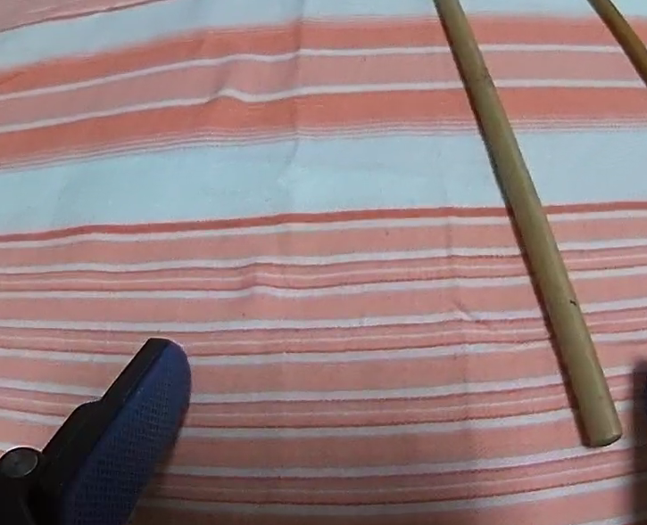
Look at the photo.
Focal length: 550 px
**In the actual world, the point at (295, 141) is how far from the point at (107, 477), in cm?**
10.0

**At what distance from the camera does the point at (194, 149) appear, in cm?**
15.2

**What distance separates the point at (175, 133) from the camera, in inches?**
6.2

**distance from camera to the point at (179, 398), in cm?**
11.3

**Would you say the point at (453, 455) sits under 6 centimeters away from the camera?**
Nope

